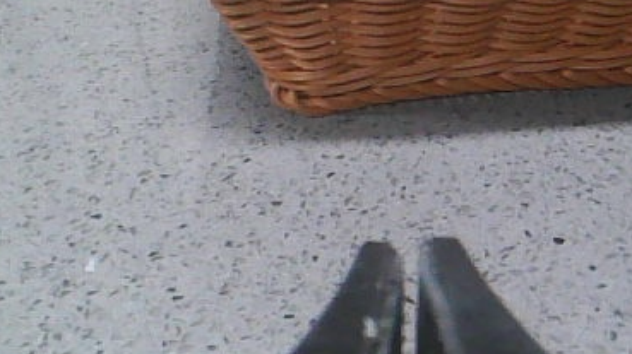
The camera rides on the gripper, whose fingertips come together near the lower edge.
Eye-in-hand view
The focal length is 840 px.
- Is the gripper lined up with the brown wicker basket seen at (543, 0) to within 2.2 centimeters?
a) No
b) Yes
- a
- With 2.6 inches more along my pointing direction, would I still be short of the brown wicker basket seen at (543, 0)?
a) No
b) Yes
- b
